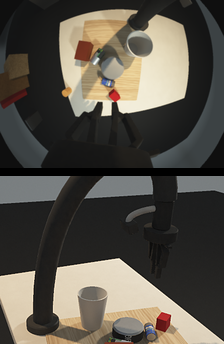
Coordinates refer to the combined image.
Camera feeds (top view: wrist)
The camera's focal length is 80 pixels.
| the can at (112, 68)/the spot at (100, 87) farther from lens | the spot at (100, 87) |
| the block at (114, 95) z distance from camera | 29.1 cm |
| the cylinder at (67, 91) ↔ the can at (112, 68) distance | 21.3 cm |
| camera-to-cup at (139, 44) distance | 24.9 cm |
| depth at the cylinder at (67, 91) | 28.0 cm |
